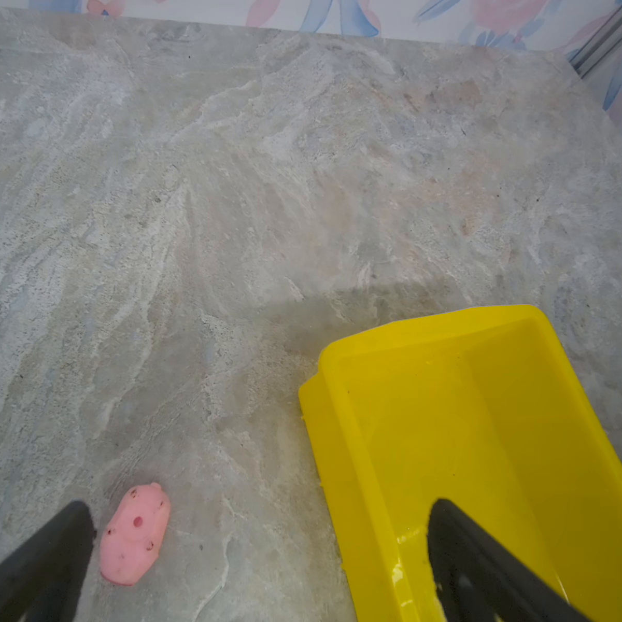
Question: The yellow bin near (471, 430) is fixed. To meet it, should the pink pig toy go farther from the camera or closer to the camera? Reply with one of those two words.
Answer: farther

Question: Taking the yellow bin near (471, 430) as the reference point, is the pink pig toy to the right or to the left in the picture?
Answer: left

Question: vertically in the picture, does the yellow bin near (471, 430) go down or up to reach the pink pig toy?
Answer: down

